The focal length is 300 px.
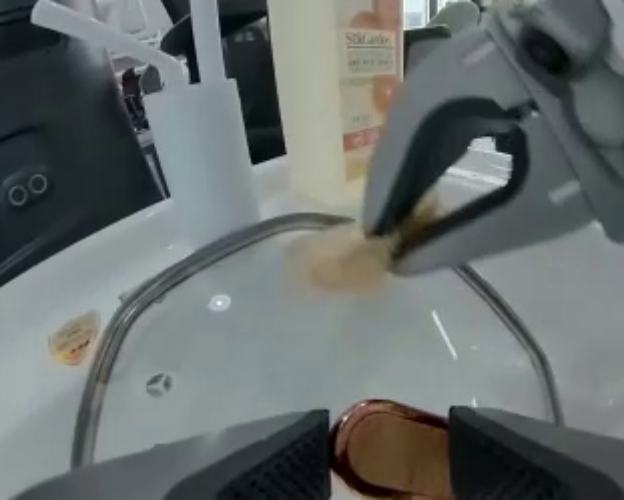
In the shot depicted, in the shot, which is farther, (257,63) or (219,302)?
(257,63)

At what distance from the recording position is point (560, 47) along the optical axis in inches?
2.22

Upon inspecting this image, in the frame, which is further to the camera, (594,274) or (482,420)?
(594,274)

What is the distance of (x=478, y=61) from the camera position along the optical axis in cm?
9.2

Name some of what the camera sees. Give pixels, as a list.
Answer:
- glass pot lid [249,346]

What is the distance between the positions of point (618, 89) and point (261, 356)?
0.242 m

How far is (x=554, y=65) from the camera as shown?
6.2 centimetres

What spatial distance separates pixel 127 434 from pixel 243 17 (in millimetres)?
441

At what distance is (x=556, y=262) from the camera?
8.11 inches

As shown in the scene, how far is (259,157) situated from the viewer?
60.0 centimetres

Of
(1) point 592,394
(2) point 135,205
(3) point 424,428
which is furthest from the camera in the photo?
(2) point 135,205

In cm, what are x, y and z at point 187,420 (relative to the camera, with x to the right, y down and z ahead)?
(-8.9, 11.4, 19.0)

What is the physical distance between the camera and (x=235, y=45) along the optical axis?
2.271 feet

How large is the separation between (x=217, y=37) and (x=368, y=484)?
23.3cm

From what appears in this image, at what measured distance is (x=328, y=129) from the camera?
22.1cm

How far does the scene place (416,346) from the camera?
0.822 ft

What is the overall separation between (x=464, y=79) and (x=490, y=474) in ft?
0.441

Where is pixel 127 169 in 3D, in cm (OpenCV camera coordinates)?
(-25.8, -11.0, 40.2)
